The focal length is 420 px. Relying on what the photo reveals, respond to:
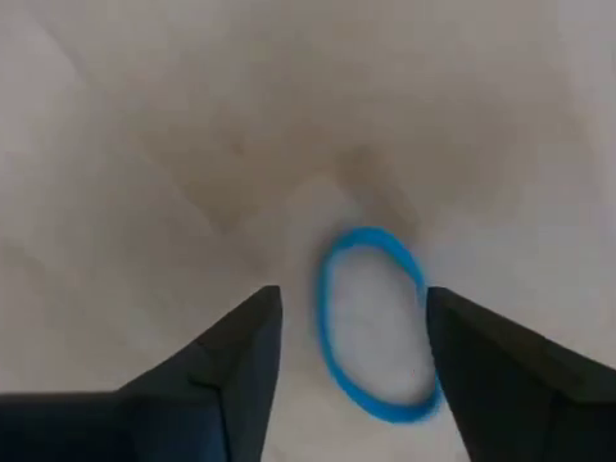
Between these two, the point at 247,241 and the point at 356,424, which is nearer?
the point at 247,241

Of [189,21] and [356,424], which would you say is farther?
[356,424]

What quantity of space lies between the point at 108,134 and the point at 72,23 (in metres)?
0.024

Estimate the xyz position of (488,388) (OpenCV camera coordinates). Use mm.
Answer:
(31, 27, 71)

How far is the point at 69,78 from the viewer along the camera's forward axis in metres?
0.096

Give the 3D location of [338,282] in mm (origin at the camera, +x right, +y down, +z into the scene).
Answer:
(9, 15, 122)

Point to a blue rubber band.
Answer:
(375, 320)

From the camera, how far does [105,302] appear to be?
122 millimetres

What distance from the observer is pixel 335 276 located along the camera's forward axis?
121mm

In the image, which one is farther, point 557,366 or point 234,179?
point 234,179

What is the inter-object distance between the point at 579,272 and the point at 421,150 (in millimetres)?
64

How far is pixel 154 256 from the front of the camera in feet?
0.381

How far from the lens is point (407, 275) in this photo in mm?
121

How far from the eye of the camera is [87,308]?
12.3cm

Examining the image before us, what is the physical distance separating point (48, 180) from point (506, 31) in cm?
11.7

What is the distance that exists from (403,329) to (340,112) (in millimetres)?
69

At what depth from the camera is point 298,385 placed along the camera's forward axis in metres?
0.139

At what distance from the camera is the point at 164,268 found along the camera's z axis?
0.118m
